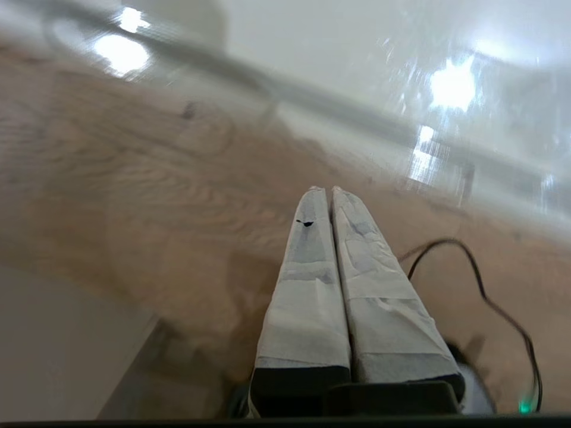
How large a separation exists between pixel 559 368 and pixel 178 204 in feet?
3.411

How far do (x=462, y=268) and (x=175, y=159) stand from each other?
70.6cm

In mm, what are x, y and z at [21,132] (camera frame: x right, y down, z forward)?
(-579, -179, 862)

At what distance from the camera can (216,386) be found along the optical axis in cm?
104.1

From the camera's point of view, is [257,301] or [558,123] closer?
[558,123]

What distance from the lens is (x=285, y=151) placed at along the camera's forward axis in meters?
0.842

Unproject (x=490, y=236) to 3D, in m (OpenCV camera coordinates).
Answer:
(0.468, 0.051, 0.871)

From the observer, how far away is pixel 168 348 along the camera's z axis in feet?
3.349

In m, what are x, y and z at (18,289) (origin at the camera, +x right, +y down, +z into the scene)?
(-0.651, 0.184, 0.955)

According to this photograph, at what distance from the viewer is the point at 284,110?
0.815 meters

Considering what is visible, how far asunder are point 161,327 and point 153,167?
1.371ft

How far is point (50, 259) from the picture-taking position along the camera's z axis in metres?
0.958

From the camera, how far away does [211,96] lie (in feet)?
2.677

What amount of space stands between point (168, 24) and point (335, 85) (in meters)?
0.353

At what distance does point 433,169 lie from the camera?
832mm

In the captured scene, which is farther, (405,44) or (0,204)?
(0,204)

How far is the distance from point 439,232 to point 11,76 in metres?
0.986

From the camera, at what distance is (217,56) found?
0.790m

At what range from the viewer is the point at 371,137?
2.691 ft

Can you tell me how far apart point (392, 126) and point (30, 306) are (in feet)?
3.031
